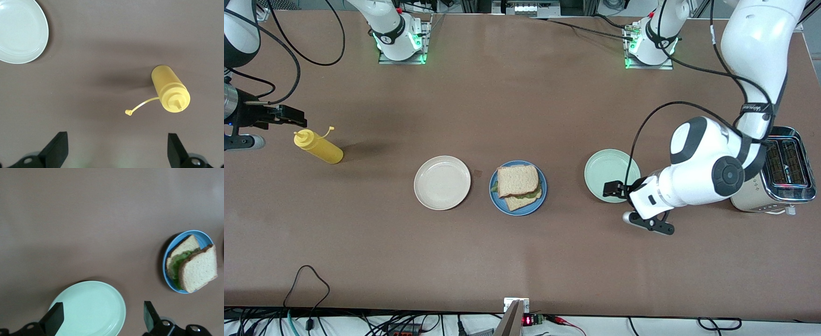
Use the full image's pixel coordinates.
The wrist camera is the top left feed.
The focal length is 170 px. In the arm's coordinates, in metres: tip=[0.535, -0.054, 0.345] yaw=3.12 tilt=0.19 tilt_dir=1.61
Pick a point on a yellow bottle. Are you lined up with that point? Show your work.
Yellow bottle: pixel (170, 87)
Spot straight below the gripper: (123, 59)
Offset right in the picture: about 0.101 m
Offset up in the picture: about -0.029 m
Picture right, in the arm's axes = (cos(yaw), sin(yaw)) = (cos(3.12), sin(3.12)) = (-1.000, 0.022)
Picture up, in the arm's axes = (-sin(yaw), cos(yaw)) = (-0.022, -1.000)
Move = offset right * picture right + offset up * picture up = 0.101 * (-1.000, 0.022) + (-0.029) * (-0.022, -1.000) = (-0.100, 0.031) m
Goal = tip + move = (0.535, -0.054) + (-0.100, 0.031) = (0.435, -0.023) m
Distance to move = sqrt((-0.100)^2 + 0.031^2) = 0.105 m
Lined up (within 0.02 m)? 0.105 >= 0.02, so no
